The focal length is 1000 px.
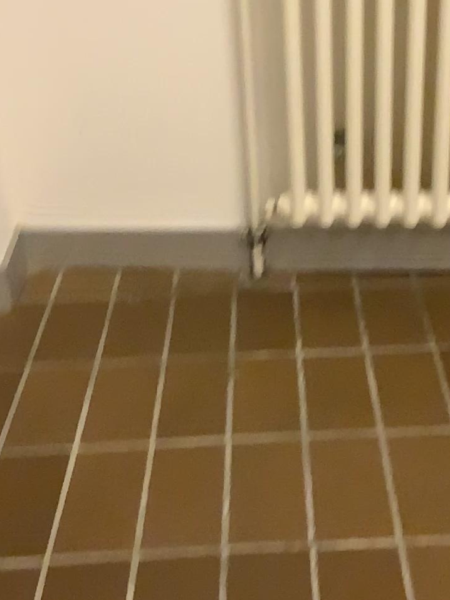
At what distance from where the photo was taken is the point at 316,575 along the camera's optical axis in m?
1.14

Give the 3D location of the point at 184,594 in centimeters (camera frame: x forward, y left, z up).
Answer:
(113, 4, -33)

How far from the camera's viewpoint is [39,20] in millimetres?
1642

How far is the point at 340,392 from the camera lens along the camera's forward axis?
1.44 m

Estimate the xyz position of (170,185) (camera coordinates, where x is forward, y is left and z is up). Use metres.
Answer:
(1.77, 0.10, 0.20)

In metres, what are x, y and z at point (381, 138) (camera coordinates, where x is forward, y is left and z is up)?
(1.58, -0.25, 0.26)

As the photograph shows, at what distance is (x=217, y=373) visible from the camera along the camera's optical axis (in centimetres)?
150

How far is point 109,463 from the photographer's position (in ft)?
4.38

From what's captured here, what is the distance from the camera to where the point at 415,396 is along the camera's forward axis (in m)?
1.42

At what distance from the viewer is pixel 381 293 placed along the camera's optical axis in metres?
1.67

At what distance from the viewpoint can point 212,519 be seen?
1.23 m

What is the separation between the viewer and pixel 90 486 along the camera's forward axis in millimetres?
1297

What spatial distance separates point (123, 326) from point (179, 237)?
0.26 metres

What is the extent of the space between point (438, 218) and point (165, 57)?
52cm
